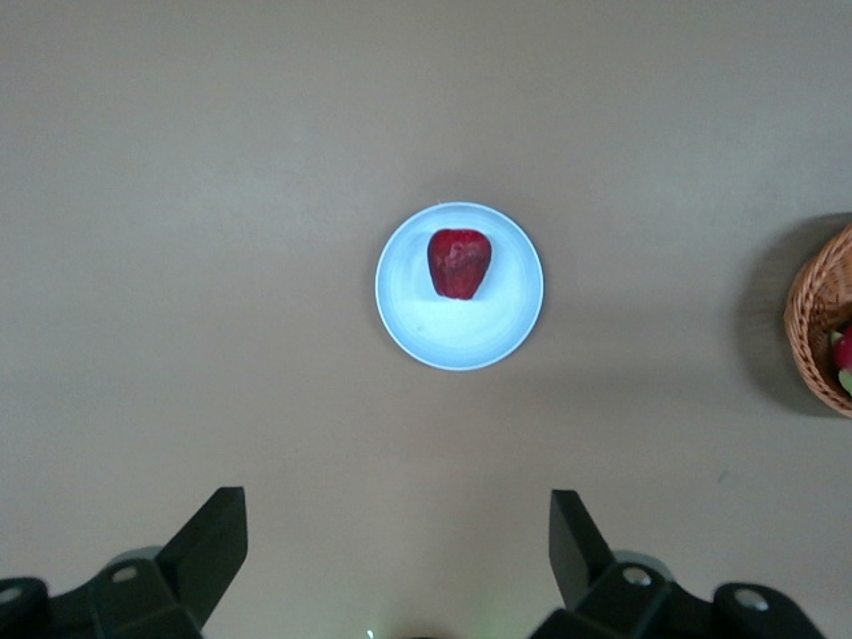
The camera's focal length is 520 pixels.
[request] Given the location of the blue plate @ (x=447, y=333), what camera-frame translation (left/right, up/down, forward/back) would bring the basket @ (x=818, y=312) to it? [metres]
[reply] 0.436 m left, 0.026 m down and 0.040 m forward.
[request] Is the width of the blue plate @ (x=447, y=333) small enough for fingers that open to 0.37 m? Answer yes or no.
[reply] Yes.
